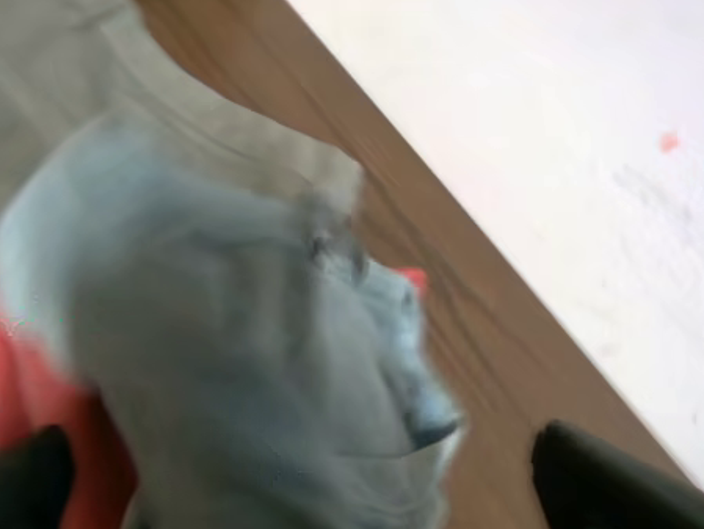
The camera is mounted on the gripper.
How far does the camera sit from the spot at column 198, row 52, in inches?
16.0
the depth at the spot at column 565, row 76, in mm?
407
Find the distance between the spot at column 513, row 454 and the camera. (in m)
0.404
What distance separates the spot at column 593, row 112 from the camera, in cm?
40.9
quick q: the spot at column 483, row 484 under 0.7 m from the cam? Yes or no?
Yes
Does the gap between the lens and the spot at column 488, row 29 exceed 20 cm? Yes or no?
Yes
